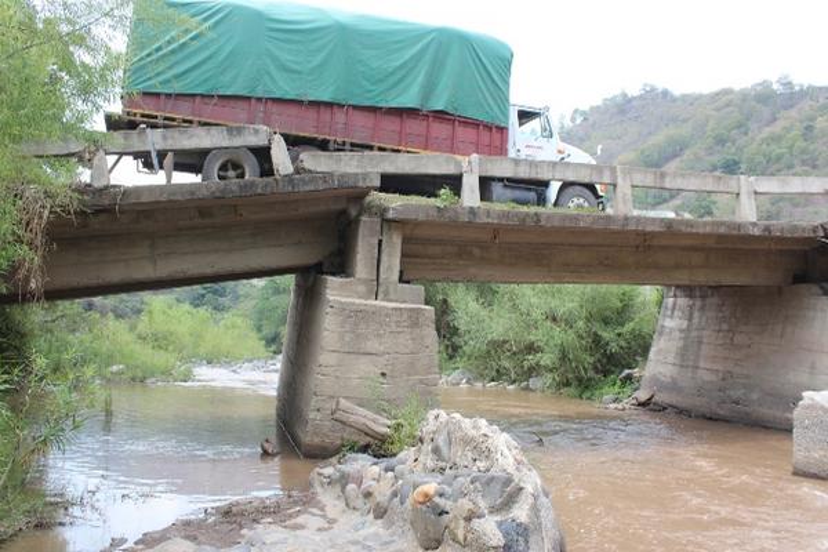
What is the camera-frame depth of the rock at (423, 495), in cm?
558.4
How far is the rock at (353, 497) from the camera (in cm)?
709.6
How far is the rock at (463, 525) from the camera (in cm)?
517.6
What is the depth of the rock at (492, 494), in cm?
541.4
